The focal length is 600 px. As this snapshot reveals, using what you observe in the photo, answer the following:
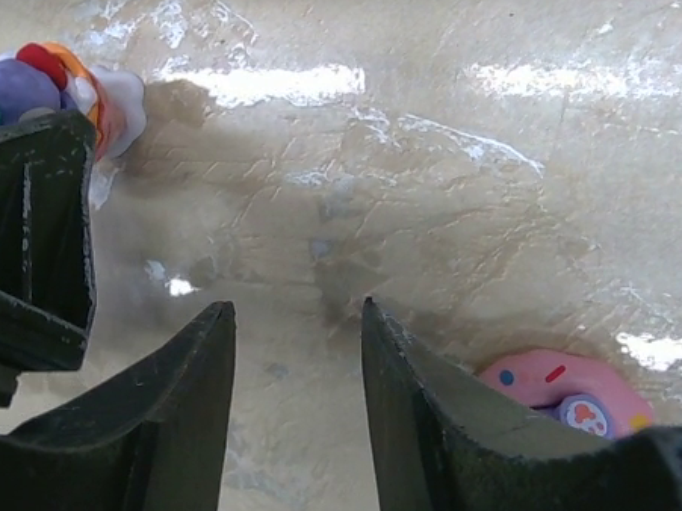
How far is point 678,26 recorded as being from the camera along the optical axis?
18.5 cm

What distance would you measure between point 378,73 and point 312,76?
0.084 feet

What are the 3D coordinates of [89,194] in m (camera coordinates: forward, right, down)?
(0.261, -0.114, -0.028)

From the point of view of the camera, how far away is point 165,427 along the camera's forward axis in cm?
7.5

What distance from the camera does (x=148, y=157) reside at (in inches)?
9.83

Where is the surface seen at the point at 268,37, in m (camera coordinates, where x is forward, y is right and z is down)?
(0.226, -0.028, -0.084)

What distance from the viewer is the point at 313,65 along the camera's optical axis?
222mm

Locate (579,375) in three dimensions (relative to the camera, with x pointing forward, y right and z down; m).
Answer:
(0.189, 0.074, 0.037)

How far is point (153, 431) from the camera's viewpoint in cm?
7.1

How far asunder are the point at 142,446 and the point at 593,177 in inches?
6.85

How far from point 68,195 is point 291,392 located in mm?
117

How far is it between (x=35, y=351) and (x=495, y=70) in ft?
0.542

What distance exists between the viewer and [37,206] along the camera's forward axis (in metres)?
0.163

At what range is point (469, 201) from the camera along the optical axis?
0.211 meters

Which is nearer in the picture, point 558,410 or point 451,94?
point 558,410

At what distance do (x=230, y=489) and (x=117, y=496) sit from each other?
0.217 metres

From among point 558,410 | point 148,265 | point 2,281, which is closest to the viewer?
point 2,281

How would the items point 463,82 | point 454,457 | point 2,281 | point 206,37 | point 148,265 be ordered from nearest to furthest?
1. point 454,457
2. point 2,281
3. point 463,82
4. point 206,37
5. point 148,265

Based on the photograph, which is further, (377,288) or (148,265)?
(148,265)

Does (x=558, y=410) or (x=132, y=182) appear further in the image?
(x=132, y=182)

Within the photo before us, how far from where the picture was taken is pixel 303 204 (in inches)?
9.06

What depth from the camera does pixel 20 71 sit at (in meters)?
0.187

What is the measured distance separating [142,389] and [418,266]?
144 millimetres
